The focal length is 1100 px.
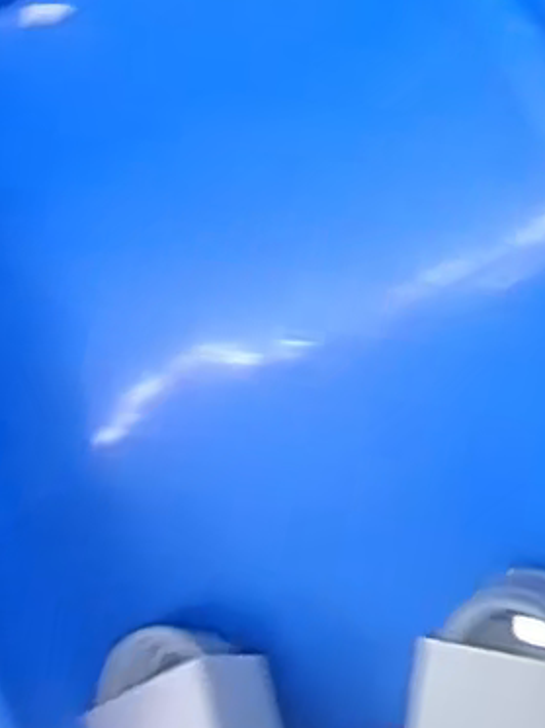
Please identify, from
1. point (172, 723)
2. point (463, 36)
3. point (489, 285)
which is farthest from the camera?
point (489, 285)

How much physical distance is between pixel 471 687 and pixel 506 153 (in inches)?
6.62

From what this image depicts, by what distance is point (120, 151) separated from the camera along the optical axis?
358 mm

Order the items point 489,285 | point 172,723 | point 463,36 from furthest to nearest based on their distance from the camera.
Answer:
1. point 489,285
2. point 463,36
3. point 172,723

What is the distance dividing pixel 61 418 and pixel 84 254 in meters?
0.052

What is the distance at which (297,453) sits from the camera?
1.251ft

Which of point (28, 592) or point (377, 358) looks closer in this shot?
point (28, 592)

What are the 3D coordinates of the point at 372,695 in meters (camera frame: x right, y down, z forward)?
(0.030, 0.098, 0.344)

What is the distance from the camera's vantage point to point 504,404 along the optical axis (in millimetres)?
378

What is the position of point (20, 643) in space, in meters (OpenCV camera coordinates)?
(-0.066, 0.072, 0.312)

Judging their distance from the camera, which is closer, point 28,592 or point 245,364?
point 28,592

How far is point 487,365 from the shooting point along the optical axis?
1.247 ft

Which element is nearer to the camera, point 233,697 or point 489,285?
point 233,697

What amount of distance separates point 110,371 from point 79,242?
1.68 inches

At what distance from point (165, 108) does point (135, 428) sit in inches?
4.09

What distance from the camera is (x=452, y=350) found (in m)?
0.383

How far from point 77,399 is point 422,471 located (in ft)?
0.387

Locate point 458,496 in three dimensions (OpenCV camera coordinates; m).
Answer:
(0.063, 0.044, 0.379)

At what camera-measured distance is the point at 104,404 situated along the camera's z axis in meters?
0.361

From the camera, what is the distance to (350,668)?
13.73 inches

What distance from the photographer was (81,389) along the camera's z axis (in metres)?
0.357

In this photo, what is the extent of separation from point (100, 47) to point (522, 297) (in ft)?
0.535

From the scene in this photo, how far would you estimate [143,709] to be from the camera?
1.040 feet
